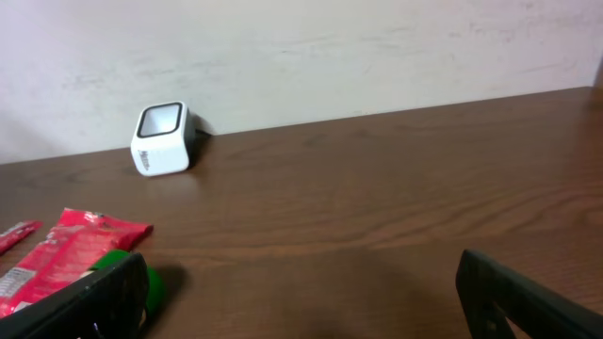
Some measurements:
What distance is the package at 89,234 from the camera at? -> 34.1 centimetres
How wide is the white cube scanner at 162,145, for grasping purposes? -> 10.1 centimetres
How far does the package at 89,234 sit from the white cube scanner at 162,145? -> 18.0 centimetres
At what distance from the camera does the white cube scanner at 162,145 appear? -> 48.2 centimetres
